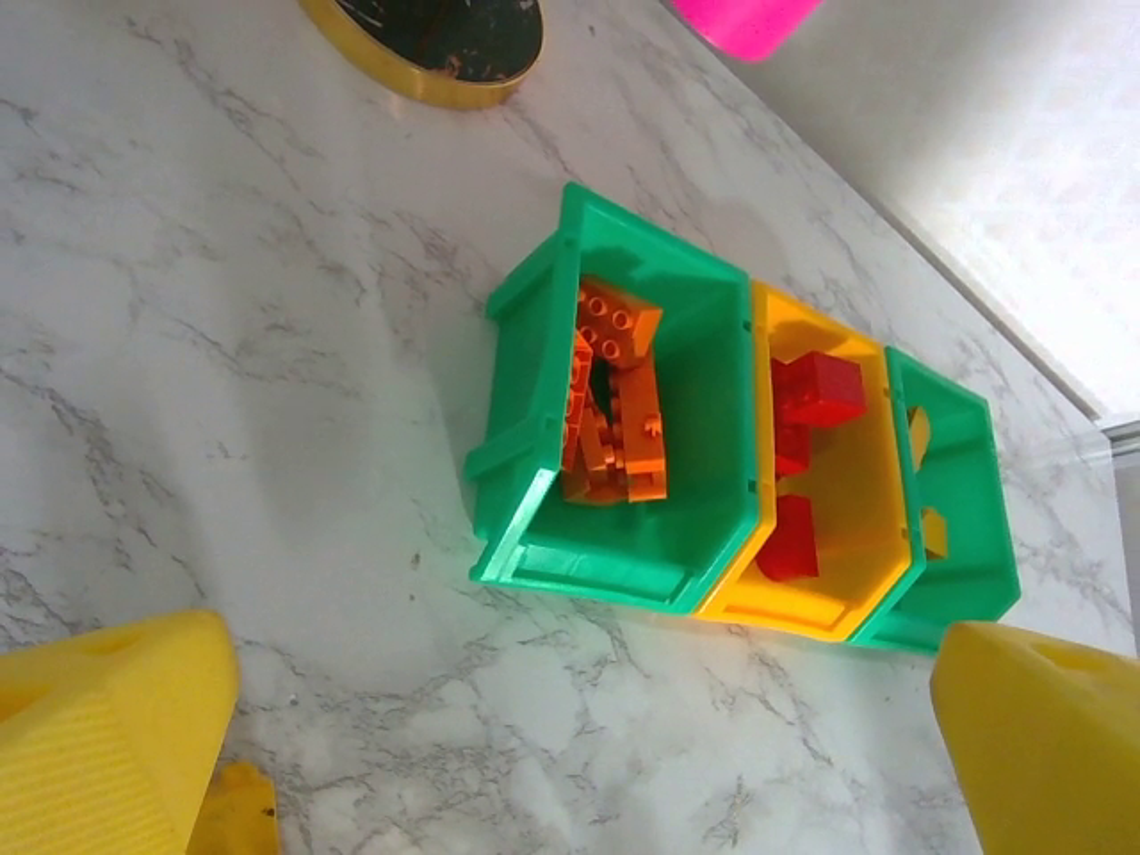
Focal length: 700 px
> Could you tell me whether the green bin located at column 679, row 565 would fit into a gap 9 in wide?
yes
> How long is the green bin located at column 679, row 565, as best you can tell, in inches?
~7.2 in
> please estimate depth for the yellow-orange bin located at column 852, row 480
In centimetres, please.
~42.0 cm
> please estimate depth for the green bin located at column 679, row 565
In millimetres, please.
~336 mm
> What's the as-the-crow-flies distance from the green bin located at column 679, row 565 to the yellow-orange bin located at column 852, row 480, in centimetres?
~14.9 cm
